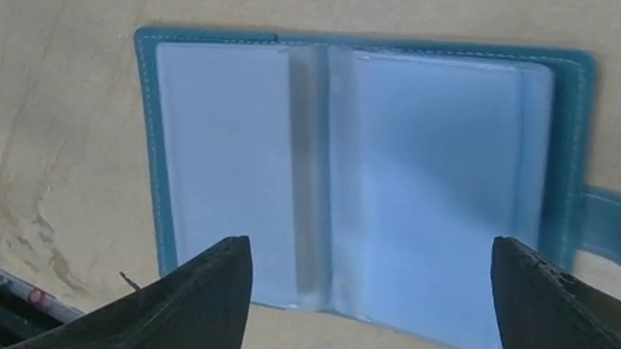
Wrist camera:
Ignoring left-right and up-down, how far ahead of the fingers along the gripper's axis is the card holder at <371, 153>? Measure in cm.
5.0cm.

